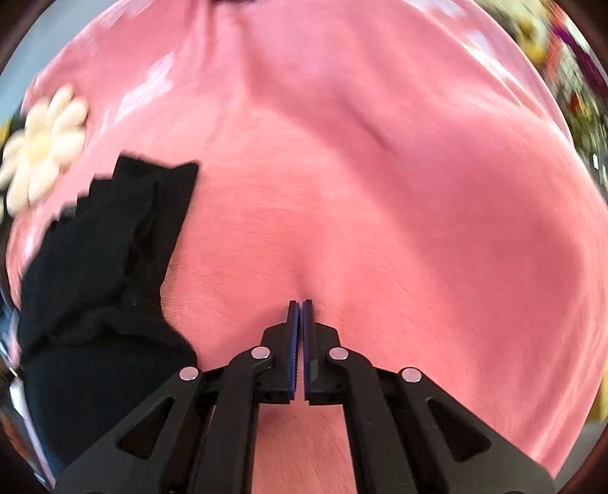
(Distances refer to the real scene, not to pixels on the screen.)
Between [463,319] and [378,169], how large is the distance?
5.02 inches

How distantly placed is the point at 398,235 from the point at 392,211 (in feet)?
0.067

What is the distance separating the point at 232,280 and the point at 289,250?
36mm

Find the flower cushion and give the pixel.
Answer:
(41, 144)

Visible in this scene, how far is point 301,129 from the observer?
0.679ft

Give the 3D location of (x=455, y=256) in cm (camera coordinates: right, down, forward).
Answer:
(9.7, 0.6, 12.7)

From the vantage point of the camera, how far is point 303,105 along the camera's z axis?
0.758ft

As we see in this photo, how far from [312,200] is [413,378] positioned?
0.398ft

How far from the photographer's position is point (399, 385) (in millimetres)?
60

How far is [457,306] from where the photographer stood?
11.2cm

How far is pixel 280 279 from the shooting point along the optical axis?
122 millimetres

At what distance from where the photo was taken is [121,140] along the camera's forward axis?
25.5 cm

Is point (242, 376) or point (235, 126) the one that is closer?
point (242, 376)

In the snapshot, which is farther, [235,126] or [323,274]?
[235,126]

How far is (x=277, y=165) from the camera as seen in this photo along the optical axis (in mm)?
174

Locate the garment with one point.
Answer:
(102,250)

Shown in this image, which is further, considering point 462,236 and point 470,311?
point 462,236

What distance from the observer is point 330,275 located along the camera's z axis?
0.123m

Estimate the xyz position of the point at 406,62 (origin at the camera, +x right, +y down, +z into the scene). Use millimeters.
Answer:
(110, -199, 175)
